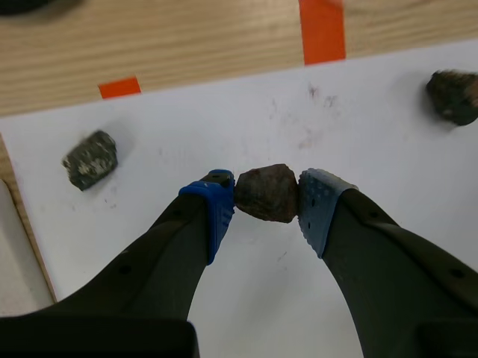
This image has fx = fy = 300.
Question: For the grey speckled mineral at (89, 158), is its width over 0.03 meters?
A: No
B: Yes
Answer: A

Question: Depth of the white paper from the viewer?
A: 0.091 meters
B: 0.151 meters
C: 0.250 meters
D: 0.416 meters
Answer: B

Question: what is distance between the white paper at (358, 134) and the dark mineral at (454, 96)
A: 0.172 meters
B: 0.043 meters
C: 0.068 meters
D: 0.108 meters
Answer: B

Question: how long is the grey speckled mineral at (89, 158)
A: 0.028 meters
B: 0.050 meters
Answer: A

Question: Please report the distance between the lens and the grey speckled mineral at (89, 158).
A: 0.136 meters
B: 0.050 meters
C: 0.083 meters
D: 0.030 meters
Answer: A

